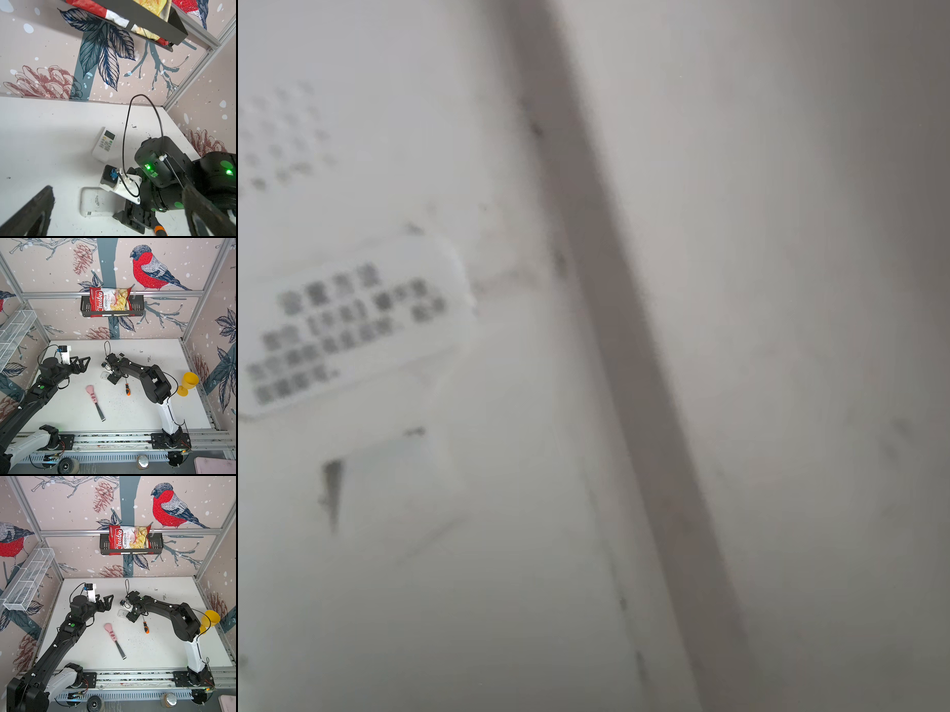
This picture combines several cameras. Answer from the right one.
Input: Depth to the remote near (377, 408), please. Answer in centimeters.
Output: 7.5 centimeters
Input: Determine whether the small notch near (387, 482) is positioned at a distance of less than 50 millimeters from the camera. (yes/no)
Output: no
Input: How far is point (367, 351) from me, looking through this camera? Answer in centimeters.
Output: 7.5 centimeters
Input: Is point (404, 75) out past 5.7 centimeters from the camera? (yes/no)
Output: yes
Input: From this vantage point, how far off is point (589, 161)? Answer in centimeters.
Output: 9.0 centimeters
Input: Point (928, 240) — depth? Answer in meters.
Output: 0.101 meters
